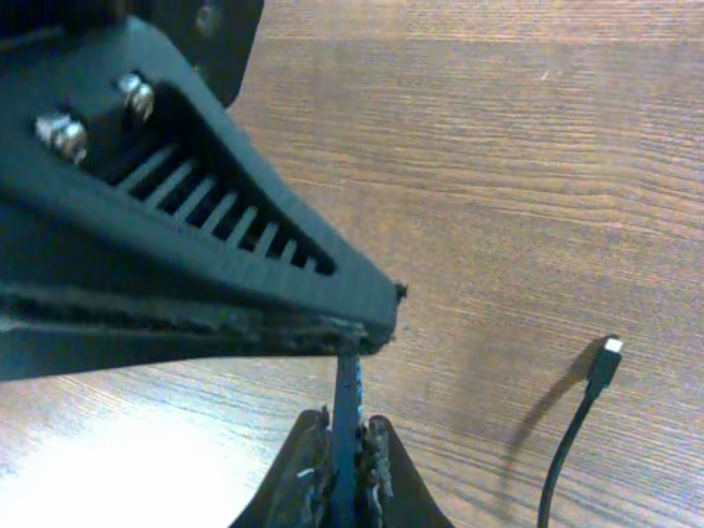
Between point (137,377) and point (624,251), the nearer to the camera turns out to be point (624,251).
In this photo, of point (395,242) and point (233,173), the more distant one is point (395,242).
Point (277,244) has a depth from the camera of 3.4 inches.
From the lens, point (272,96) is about 13.6 inches away.
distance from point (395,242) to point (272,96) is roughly 5.8 inches
